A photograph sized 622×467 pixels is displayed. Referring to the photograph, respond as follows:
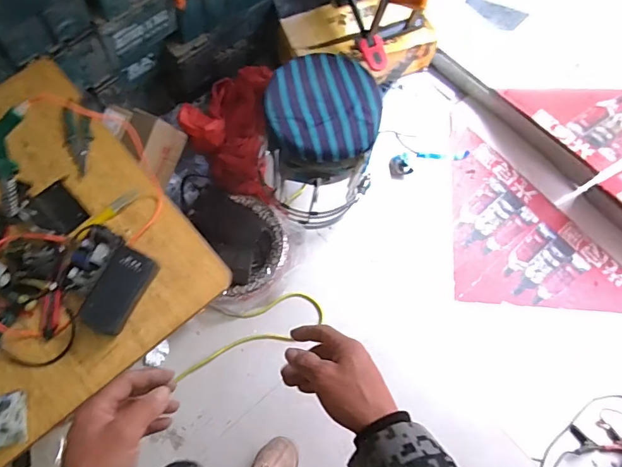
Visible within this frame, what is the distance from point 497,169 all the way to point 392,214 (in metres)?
0.382

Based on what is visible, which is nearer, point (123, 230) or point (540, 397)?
point (123, 230)

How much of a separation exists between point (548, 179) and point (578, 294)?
399mm

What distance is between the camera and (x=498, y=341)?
1.416 metres

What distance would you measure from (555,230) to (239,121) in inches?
41.77

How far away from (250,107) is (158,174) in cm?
37.3

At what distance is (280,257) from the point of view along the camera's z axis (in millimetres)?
1346

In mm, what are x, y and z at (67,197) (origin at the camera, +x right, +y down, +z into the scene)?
(-492, -72, 860)

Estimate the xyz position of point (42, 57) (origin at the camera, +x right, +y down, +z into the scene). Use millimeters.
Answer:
(-609, -397, 967)

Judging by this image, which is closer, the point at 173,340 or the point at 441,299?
the point at 173,340

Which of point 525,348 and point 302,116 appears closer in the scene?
point 302,116

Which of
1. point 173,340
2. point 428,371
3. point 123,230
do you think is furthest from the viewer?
point 428,371

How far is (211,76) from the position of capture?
1.446 m

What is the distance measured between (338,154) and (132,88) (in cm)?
70.0

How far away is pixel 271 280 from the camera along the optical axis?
1.329 meters

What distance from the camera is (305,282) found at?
4.916 feet

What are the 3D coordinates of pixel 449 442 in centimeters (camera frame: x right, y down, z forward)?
(40.3, 62.1, 136.5)

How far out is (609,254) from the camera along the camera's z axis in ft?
5.175

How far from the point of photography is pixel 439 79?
5.314 feet

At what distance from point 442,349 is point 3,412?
1175 mm

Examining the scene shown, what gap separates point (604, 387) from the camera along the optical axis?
4.566ft

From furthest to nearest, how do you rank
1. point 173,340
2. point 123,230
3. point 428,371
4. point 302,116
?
1. point 428,371
2. point 173,340
3. point 302,116
4. point 123,230

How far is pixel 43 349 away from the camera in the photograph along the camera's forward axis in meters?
0.758
